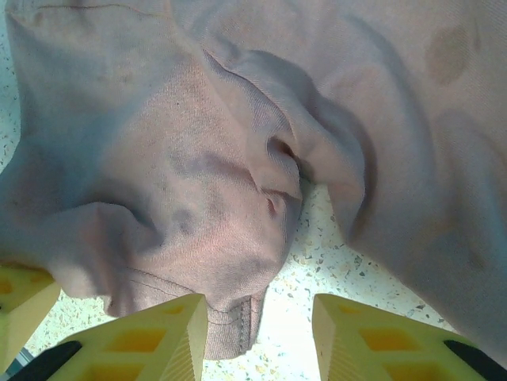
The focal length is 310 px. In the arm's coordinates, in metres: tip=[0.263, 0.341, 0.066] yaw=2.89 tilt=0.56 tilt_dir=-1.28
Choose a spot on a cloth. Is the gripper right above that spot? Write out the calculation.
Cloth: at (177, 117)
Spot straight below the gripper: (295, 269)
Gap right in the picture ≈ -0.060 m
Gap up in the picture ≈ 0.076 m
Picture right, in the arm's axes = (cos(yaw), sin(yaw)) = (cos(2.89), sin(2.89)) = (-0.969, 0.249)
Picture up, in the arm's axes = (-sin(yaw), cos(yaw)) = (-0.249, -0.969)
Move = gap right × picture right + gap up × picture up = -0.060 × (-0.969, 0.249) + 0.076 × (-0.249, -0.969) = (0.039, -0.089) m
New position = tip + move = (0.263, 0.341) + (0.039, -0.089) = (0.302, 0.252) m
Length of the move = √(0.039² + (-0.089)²) = 0.097 m
Lined up (within 0.02 m)? 0.097 ≥ 0.02, so no
